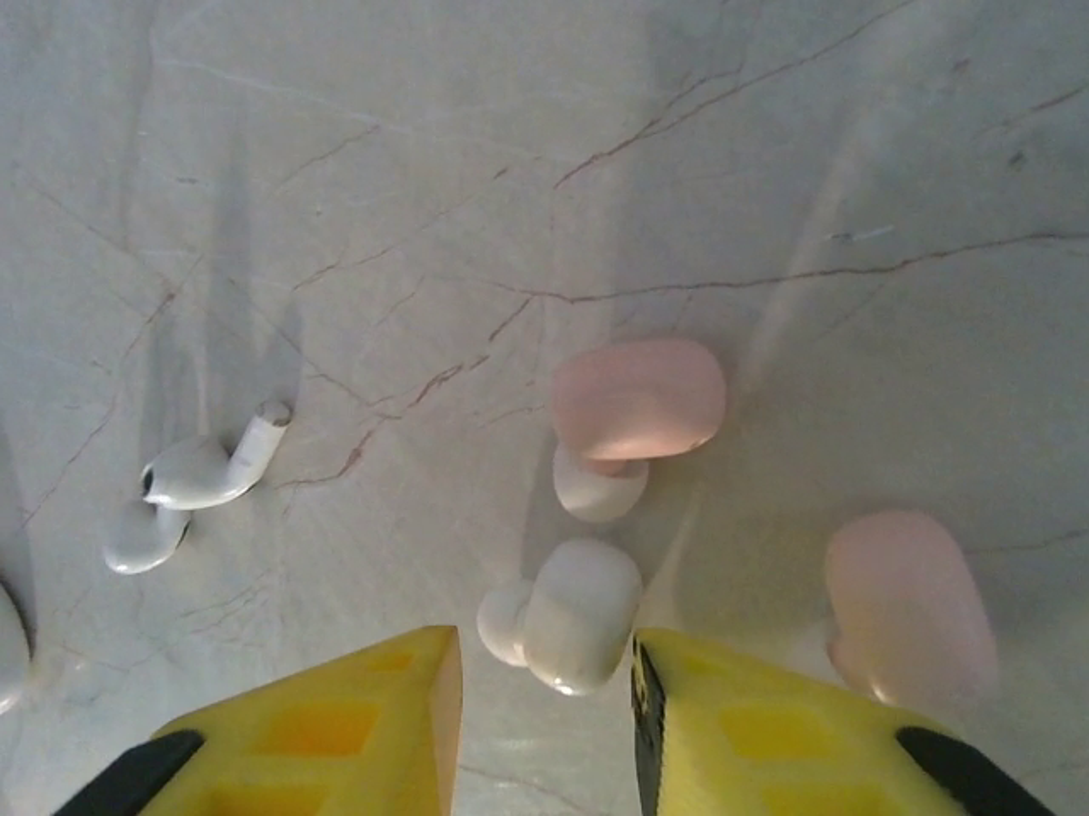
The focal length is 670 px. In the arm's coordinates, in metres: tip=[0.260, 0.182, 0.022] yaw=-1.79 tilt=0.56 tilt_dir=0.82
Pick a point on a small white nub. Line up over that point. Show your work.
Small white nub: at (502, 621)
Going straight down, the gripper lands at: (547, 662)
Error right in the image ≈ -0.010 m
Error up in the image ≈ 0.002 m
Image right, in the arm's axes = (cos(yaw), sin(yaw)) = (cos(-1.79), sin(-1.79)) = (-0.217, -0.976)
Image up, in the arm's axes = (-sin(yaw), cos(yaw)) = (0.976, -0.217)
Move = error right × image right + error up × image up = -0.010 × (-0.217, -0.976) + 0.002 × (0.976, -0.217) = (0.004, 0.009) m
Target = tip + move = (0.260, 0.182) + (0.004, 0.009) = (0.264, 0.191) m
Length of the move = √(0.004² + 0.009²) = 0.010 m
Lined up before moving (within 0.02 m)? 0.010 < 0.02, so yes
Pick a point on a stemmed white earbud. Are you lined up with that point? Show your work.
Stemmed white earbud: at (206, 478)
Going straight down, the gripper lands at: (547, 662)
Error right in the image ≈ -0.073 m
Error up in the image ≈ 0.016 m
Image right, in the arm's axes = (cos(yaw), sin(yaw)) = (cos(-1.79), sin(-1.79)) = (-0.217, -0.976)
Image up, in the arm's axes = (-sin(yaw), cos(yaw)) = (0.976, -0.217)
Move = error right × image right + error up × image up = -0.073 × (-0.217, -0.976) + 0.016 × (0.976, -0.217) = (0.031, 0.068) m
Target = tip + move = (0.260, 0.182) + (0.031, 0.068) = (0.291, 0.250) m
Length of the move = √(0.031² + 0.068²) = 0.075 m
Lined up (within 0.02 m)? 0.075 ≥ 0.02, so no
